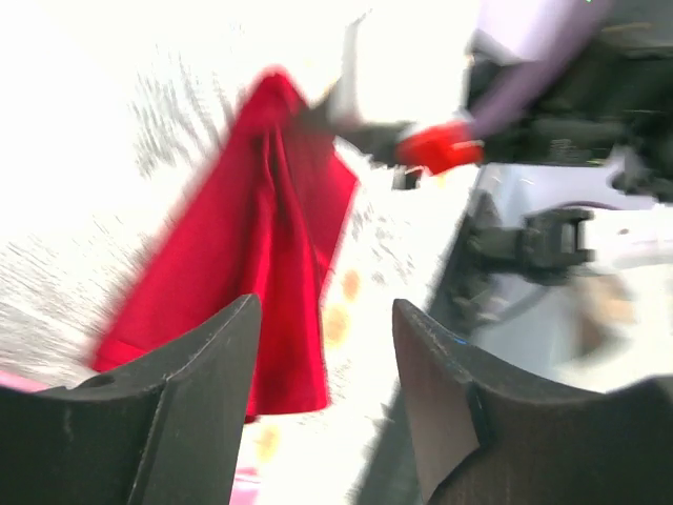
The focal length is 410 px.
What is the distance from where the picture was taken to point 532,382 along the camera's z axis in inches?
2.86

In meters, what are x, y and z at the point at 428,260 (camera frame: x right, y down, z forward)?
(0.117, 0.005, 0.480)

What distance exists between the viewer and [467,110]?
224 mm

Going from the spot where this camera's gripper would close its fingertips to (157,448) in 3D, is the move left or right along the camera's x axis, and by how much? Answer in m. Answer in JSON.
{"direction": "left", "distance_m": 0.025}

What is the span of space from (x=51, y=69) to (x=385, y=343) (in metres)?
0.33

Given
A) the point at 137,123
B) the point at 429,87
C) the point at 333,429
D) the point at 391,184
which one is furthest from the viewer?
the point at 391,184

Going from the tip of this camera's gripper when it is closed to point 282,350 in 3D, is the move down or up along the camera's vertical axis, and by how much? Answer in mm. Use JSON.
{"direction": "down", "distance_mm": 43}

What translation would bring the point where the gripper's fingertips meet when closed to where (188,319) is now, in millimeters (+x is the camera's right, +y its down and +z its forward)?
(-82, 20, 97)

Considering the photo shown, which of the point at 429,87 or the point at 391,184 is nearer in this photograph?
the point at 429,87

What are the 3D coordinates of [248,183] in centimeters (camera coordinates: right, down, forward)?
(-5.4, -4.9, 27.9)

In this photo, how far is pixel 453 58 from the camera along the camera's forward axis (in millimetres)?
158

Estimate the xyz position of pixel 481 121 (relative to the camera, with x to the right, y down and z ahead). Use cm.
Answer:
(8.2, -7.2, 22.0)

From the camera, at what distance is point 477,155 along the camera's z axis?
0.23 m

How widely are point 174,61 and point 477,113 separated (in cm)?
18.4

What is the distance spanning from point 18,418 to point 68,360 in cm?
19.6

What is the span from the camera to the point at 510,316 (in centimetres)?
64.8

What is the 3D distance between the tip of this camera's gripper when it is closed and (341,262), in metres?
0.21

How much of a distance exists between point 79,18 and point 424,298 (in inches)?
15.40

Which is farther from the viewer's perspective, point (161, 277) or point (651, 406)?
point (161, 277)

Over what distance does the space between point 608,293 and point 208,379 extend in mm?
795

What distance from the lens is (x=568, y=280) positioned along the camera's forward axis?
0.47m

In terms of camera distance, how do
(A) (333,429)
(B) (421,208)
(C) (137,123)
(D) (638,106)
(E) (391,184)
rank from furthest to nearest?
(B) (421,208)
(E) (391,184)
(A) (333,429)
(C) (137,123)
(D) (638,106)

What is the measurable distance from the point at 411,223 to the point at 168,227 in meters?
0.28

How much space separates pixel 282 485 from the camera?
0.991 ft

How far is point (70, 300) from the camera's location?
0.20 m

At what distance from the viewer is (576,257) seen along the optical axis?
445 millimetres

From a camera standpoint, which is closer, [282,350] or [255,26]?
[282,350]
